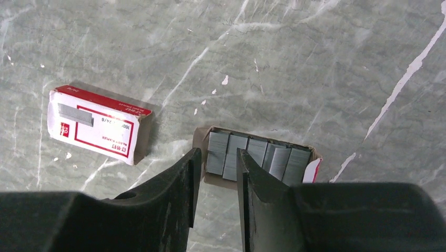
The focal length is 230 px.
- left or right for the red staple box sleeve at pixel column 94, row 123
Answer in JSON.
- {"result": "left"}
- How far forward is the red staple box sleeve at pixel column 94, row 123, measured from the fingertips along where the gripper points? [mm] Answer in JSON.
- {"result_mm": 20}
